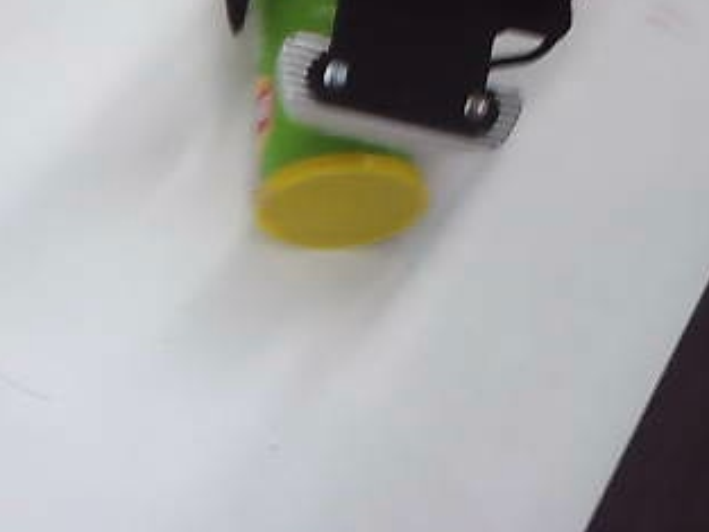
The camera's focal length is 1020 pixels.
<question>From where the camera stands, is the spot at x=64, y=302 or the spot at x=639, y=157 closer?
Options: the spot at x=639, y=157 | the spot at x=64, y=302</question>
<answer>the spot at x=64, y=302</answer>
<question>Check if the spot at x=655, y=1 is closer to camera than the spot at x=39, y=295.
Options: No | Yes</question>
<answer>No</answer>
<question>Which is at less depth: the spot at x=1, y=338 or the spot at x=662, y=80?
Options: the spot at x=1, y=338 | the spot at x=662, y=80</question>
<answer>the spot at x=1, y=338</answer>
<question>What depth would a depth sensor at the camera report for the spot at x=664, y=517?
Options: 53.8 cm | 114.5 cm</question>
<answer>114.5 cm</answer>
